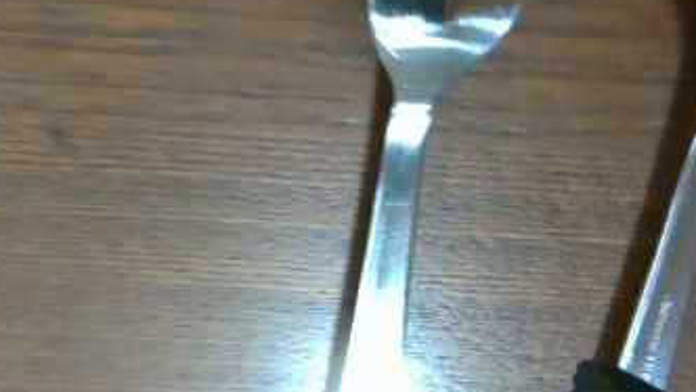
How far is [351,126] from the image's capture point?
13.4 centimetres

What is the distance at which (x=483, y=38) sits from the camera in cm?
11.9

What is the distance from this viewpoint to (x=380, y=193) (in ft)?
0.460

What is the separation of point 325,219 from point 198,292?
3.1 cm

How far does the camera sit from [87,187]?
0.423ft

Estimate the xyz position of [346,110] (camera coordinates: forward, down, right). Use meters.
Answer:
(0.132, -0.017, -0.001)

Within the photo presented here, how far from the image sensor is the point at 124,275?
138 mm

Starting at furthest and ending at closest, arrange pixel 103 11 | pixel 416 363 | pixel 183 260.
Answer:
1. pixel 416 363
2. pixel 183 260
3. pixel 103 11

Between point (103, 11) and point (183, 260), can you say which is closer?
point (103, 11)

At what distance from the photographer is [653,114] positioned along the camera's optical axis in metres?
0.145

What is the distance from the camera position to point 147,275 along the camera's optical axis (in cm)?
13.9

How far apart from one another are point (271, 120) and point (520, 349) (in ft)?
0.258

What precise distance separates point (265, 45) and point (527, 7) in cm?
4.9

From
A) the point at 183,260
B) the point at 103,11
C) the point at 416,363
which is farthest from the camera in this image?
the point at 416,363

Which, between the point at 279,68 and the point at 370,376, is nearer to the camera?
the point at 279,68

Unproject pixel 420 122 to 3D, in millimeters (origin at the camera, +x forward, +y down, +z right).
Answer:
(135, -14, 13)

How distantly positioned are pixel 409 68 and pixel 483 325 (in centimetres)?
6.5

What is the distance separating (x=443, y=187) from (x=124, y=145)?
6.4 centimetres

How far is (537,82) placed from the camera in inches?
5.41

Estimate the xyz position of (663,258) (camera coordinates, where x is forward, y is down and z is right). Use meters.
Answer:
(0.153, 0.012, 0.064)

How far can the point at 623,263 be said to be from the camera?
15.8cm

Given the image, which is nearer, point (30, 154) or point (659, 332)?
point (30, 154)
